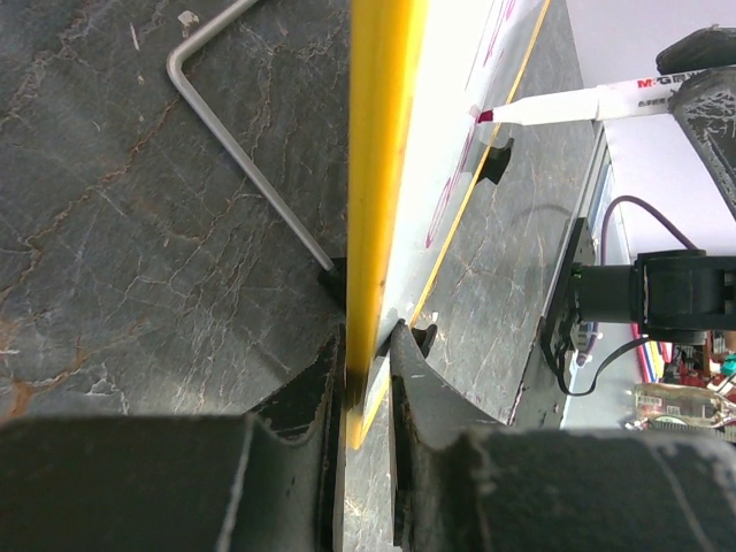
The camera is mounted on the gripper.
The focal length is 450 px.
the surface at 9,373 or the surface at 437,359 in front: The surface at 9,373
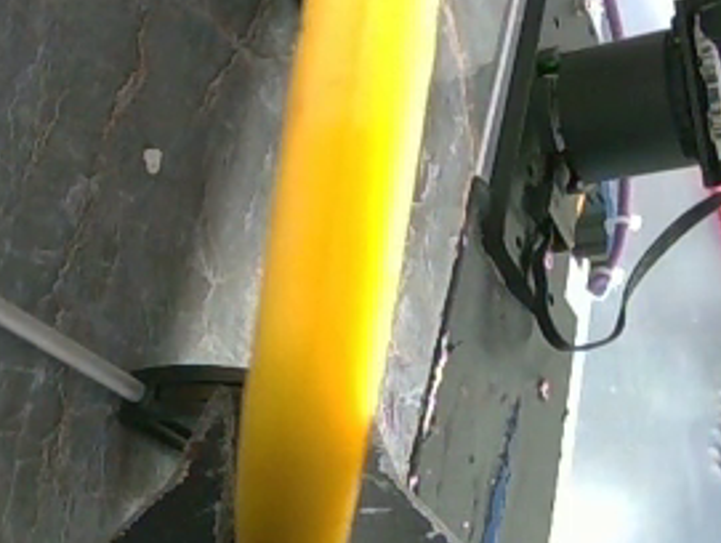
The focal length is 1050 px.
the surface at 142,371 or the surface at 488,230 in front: The surface at 142,371
